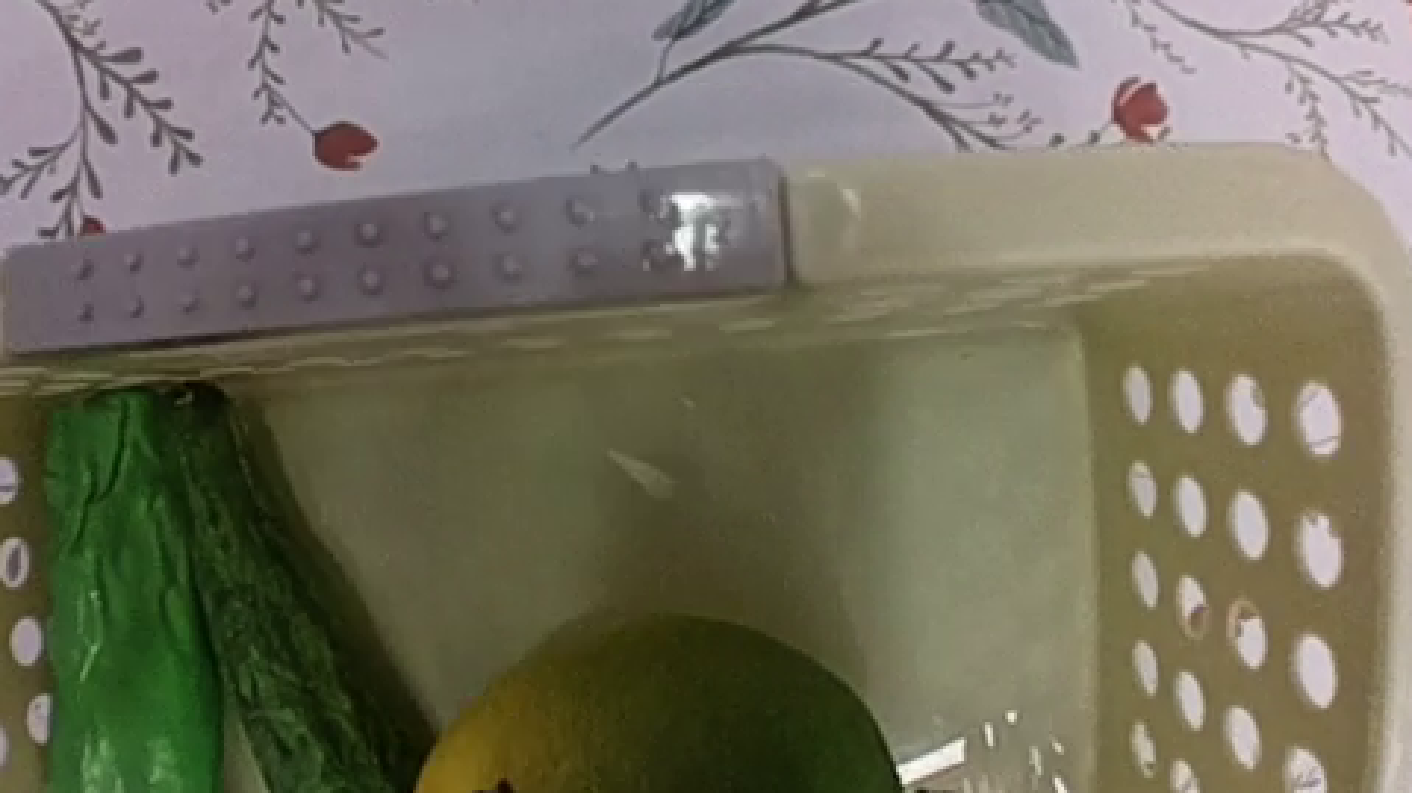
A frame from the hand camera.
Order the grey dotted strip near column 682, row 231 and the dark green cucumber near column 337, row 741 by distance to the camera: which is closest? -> the grey dotted strip
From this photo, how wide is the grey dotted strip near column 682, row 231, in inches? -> 0.4 in
